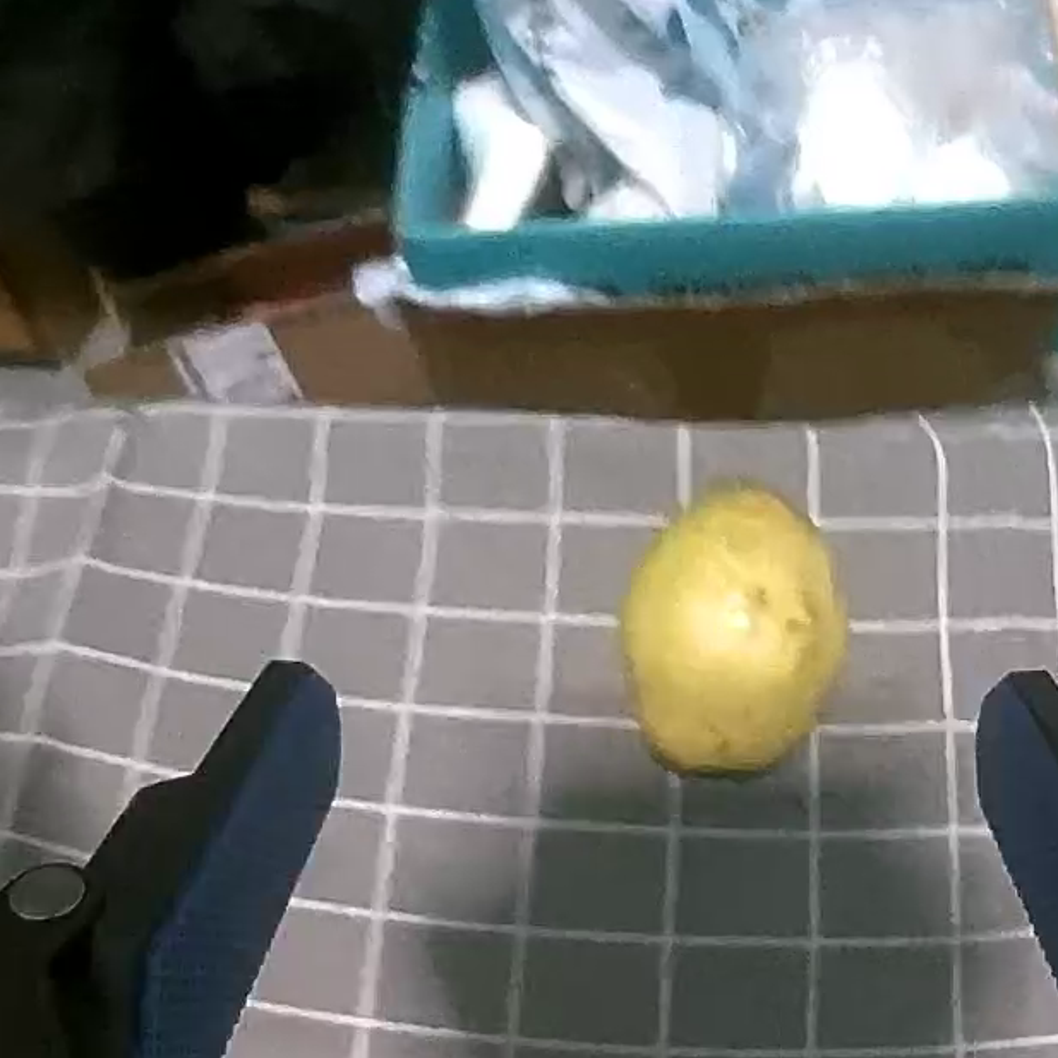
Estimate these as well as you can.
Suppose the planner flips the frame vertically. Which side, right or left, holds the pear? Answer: Right
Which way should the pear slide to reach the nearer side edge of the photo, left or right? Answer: Right
